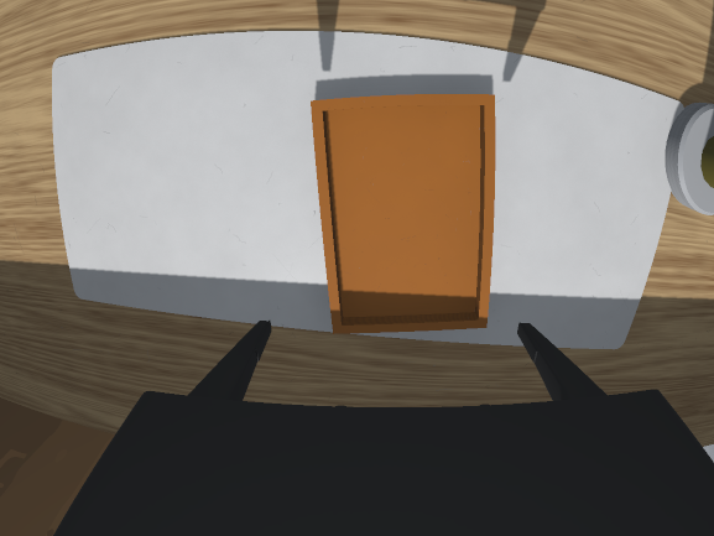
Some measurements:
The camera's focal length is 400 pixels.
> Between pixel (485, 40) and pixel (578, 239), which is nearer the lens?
Pixel (485, 40).
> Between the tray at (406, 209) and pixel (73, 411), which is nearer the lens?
The tray at (406, 209).
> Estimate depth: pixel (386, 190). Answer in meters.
0.266m.
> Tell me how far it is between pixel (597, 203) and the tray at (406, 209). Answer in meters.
0.144m.
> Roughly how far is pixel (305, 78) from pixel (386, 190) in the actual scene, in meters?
0.092m.
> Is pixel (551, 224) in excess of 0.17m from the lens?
Yes.
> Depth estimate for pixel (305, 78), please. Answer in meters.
0.243m.
